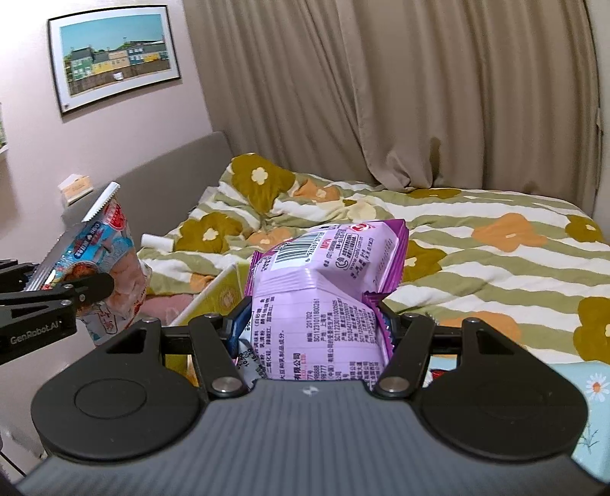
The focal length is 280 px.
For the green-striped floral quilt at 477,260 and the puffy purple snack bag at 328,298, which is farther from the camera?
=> The green-striped floral quilt is the farther one.
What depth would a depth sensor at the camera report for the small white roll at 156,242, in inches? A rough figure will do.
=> Looks like 39 inches.
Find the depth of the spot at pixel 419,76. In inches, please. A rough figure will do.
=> Looks like 40 inches.
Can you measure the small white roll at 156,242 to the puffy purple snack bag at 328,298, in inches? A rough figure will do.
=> That's roughly 42 inches.
